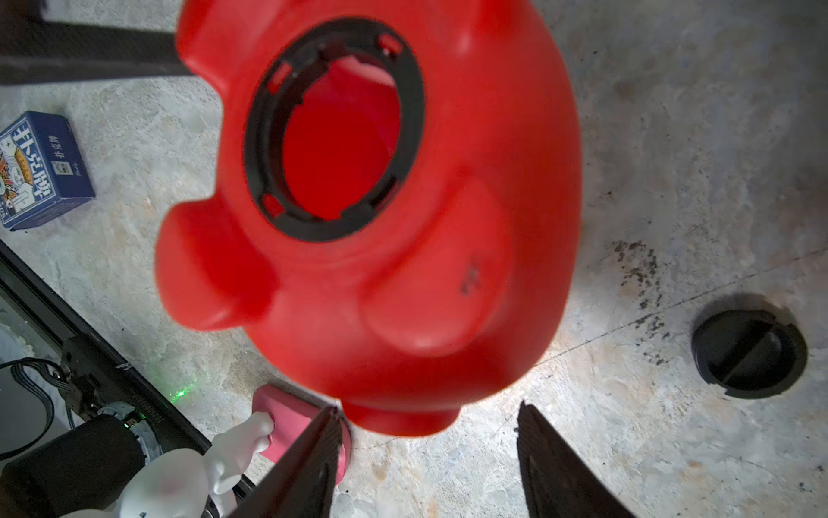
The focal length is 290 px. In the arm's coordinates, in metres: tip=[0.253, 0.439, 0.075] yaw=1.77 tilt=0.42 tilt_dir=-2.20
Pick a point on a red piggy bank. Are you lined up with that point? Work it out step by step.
Red piggy bank: at (421, 103)
Where the gripper would land: (459, 335)
Error right in the picture: about 0.007 m, ignoring height (the point only appears left of the landing spot because of the viewpoint)
Error up in the picture: about 0.082 m
Picture right, in the arm's axes = (cos(yaw), sin(yaw)) = (cos(1.77), sin(1.77)) = (-0.198, 0.980)
Picture up, in the arm's axes = (-sin(yaw), cos(yaw)) = (-0.980, -0.198)
Move = error right * picture right + error up * picture up = 0.007 * (-0.198, 0.980) + 0.082 * (-0.980, -0.198) = (-0.082, -0.009) m
Target = tip + move = (0.253, 0.439) + (-0.082, -0.009) = (0.171, 0.430) m
Length of the move = sqrt((-0.082)^2 + (-0.009)^2) = 0.082 m
Lined up (within 0.02 m)? 0.082 >= 0.02, so no
